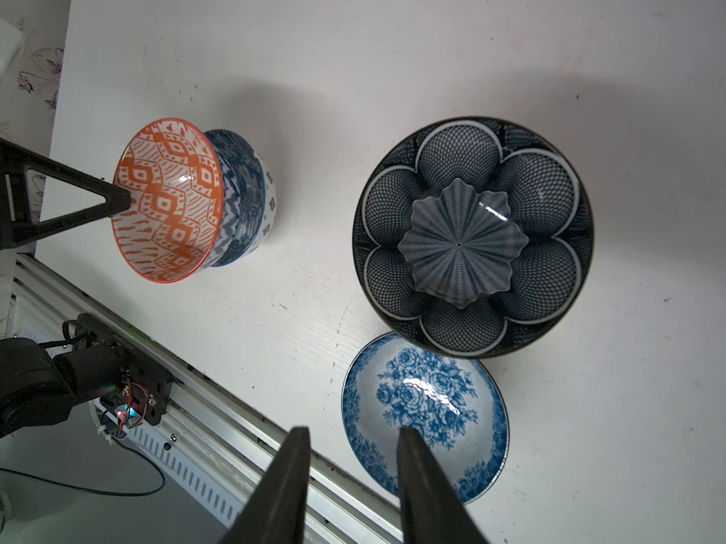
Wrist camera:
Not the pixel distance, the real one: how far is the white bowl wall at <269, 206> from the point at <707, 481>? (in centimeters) 36.4 centimeters
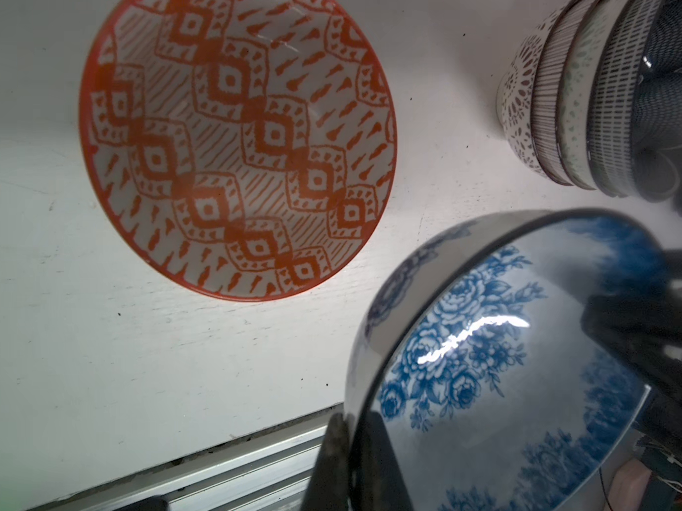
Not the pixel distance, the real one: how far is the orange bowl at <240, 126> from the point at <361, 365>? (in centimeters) 13.2 centimeters
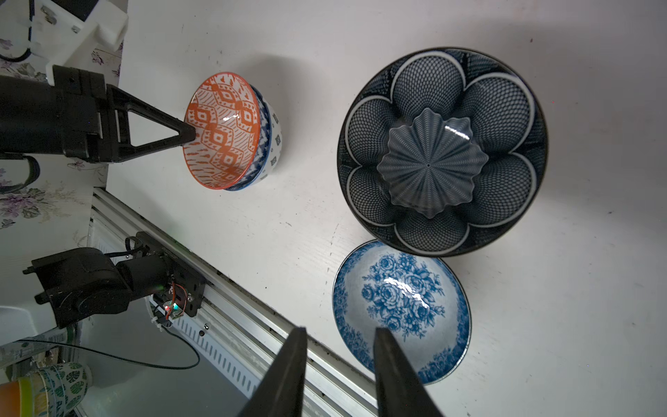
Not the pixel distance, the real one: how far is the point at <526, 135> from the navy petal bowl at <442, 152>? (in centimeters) 5.3 centimeters
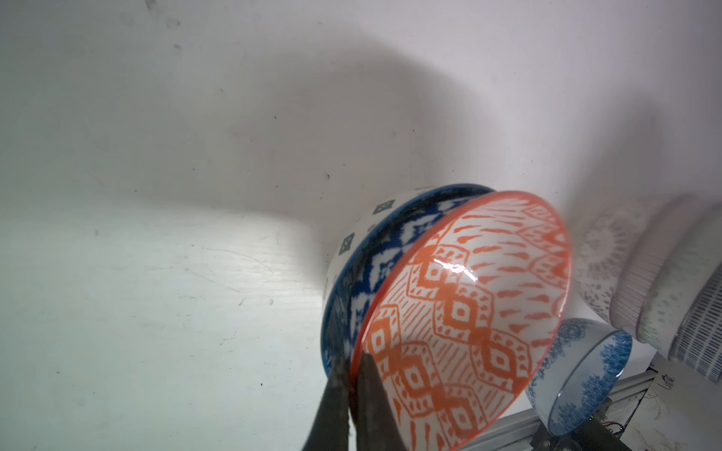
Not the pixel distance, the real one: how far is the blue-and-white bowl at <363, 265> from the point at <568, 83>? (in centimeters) 20.3 centimeters
